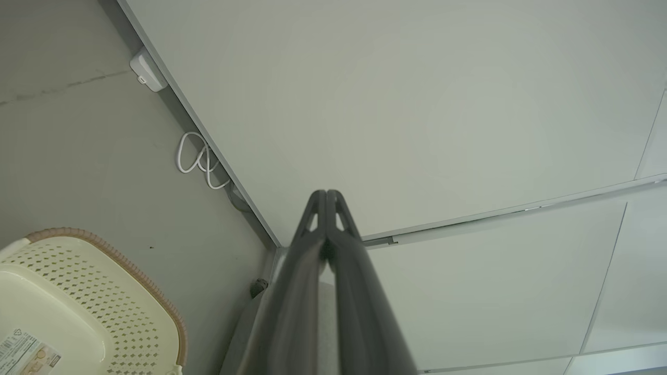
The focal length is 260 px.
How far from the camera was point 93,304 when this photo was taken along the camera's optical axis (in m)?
0.387

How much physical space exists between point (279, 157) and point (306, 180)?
113 millimetres

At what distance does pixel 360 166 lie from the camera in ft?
2.482

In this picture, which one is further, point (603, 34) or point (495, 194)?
point (495, 194)

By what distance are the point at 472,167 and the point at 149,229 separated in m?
0.853

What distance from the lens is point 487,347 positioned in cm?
124.5

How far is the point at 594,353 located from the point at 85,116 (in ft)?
7.297

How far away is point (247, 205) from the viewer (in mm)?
927

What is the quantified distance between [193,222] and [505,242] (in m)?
1.004

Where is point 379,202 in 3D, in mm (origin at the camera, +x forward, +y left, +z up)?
(830, -150, -74)

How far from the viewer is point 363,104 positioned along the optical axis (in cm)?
65.5

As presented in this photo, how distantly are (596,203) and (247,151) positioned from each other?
3.528 ft

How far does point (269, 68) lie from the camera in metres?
0.617

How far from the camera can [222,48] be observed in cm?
59.7

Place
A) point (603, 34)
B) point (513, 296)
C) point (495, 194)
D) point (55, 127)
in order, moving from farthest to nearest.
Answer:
point (513, 296), point (495, 194), point (603, 34), point (55, 127)

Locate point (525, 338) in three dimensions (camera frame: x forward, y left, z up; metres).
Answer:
(1.177, -0.918, -0.764)

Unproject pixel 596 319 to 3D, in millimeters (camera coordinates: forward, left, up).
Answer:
(1075, -1184, -633)

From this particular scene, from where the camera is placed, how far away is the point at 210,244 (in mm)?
733

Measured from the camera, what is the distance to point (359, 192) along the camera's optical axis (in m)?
0.812

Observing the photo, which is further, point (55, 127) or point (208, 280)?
point (208, 280)

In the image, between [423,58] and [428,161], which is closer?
[423,58]

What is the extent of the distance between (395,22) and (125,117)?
2.126 ft

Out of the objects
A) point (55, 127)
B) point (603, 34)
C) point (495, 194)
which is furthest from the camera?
point (495, 194)
